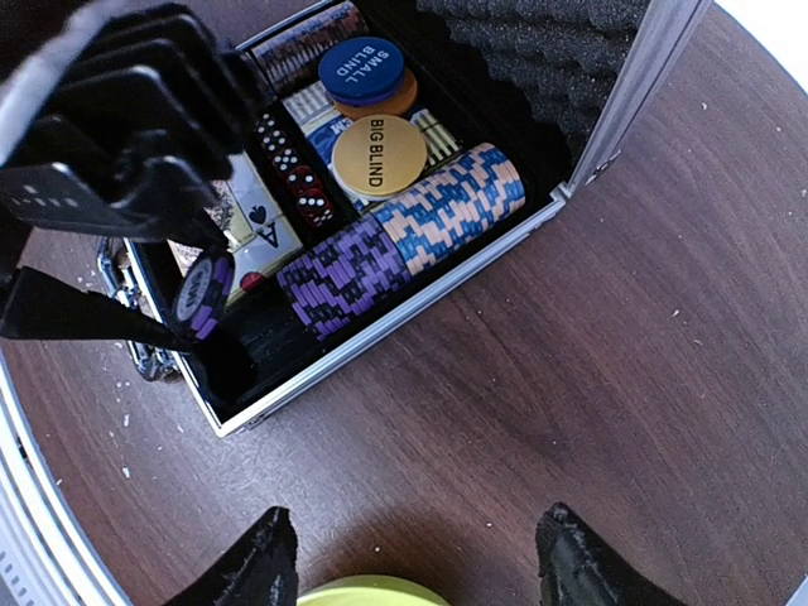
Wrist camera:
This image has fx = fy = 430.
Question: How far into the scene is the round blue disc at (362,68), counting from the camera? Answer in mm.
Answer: Roughly 214 mm

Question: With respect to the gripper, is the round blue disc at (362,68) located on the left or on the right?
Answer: Left

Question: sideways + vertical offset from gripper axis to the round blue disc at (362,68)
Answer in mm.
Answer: 28 mm left; 119 mm up

